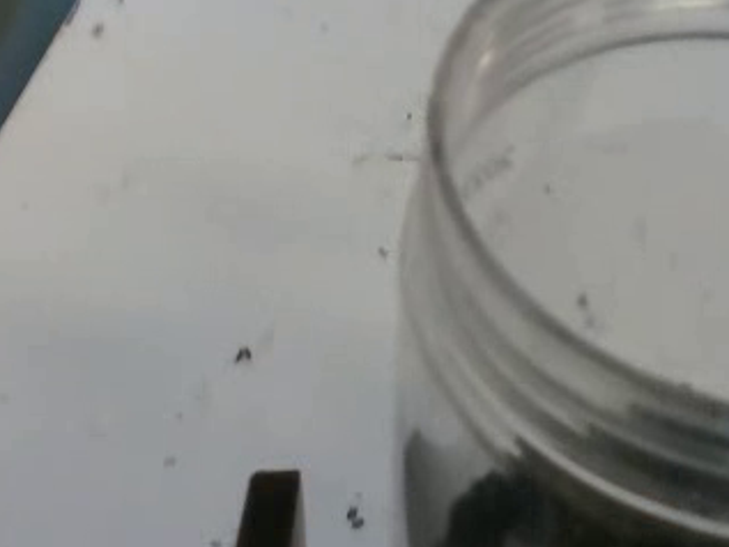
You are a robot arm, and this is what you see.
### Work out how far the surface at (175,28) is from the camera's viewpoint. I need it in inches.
15.3 inches

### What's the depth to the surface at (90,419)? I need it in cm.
31.3 centimeters

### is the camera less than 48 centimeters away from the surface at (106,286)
yes

